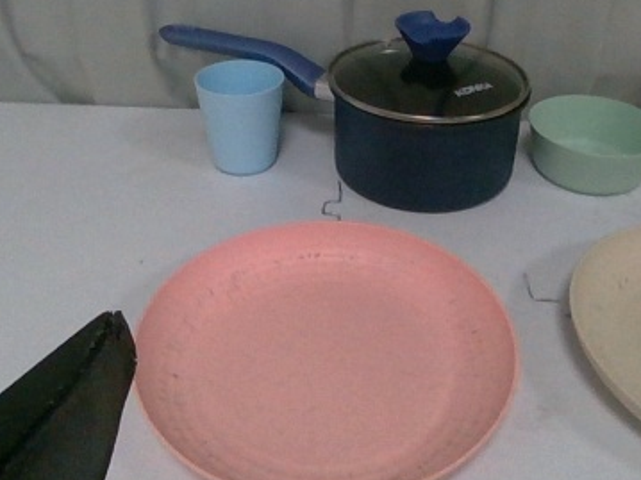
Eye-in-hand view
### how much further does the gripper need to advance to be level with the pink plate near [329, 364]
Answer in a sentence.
Projected onto the approach axis, the distance from the fingertips to the pink plate near [329, 364] comes to 9.7 in.

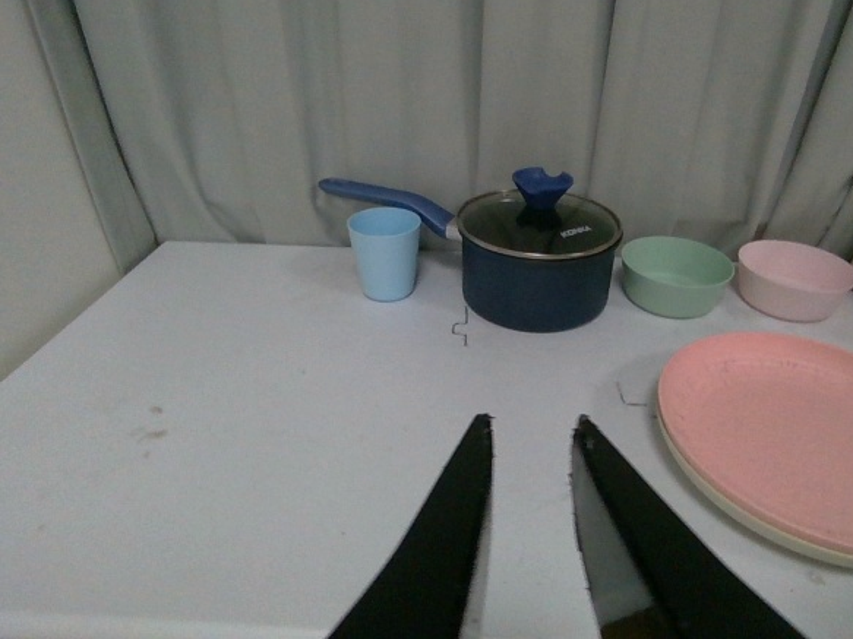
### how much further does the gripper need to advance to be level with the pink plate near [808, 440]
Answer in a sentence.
Projected onto the approach axis, the distance from the fingertips to the pink plate comes to 10.1 in.

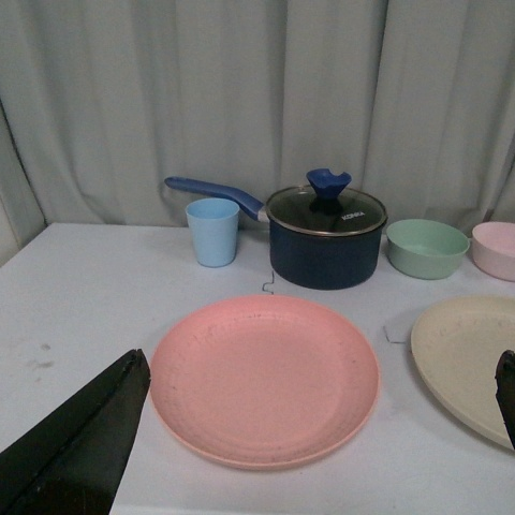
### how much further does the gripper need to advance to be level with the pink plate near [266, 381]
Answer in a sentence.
Projected onto the approach axis, the distance from the fingertips to the pink plate near [266, 381] comes to 9.7 in.

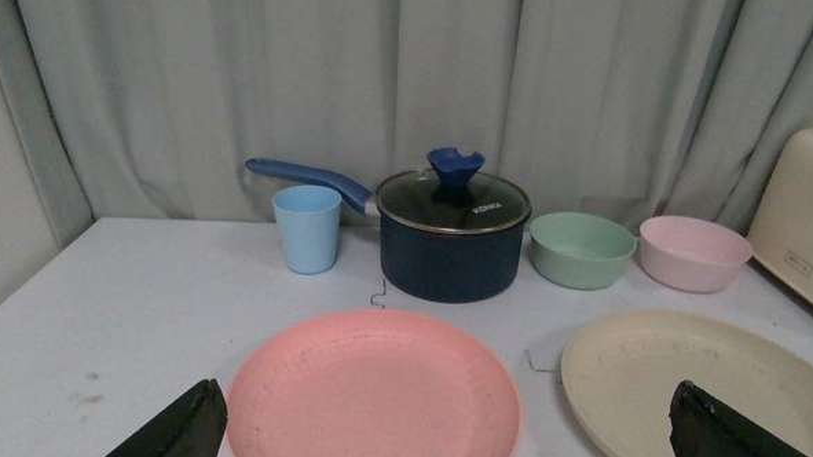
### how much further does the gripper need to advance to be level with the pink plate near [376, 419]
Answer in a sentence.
Projected onto the approach axis, the distance from the fingertips to the pink plate near [376, 419] comes to 9.7 in.

